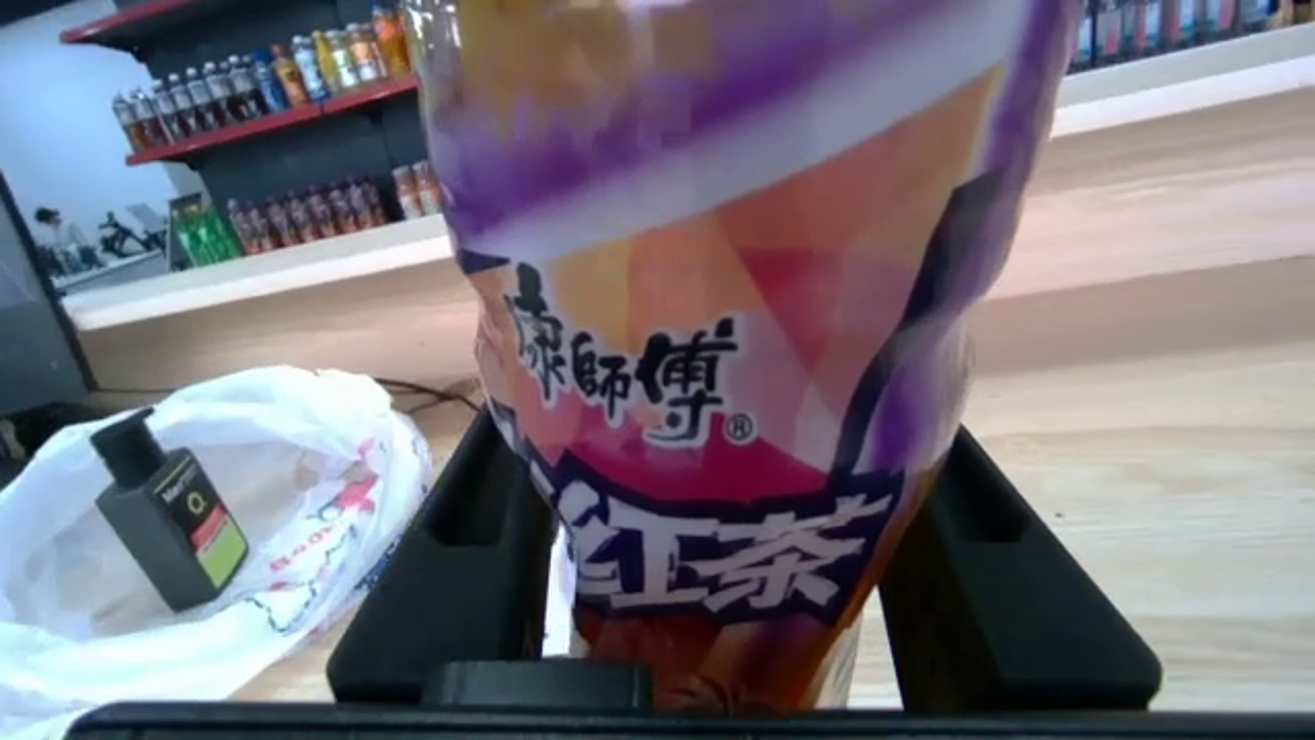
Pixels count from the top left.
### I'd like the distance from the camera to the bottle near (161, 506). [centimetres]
45.3 cm

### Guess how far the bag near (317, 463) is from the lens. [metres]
0.594 m

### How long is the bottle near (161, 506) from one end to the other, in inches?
5.4 in

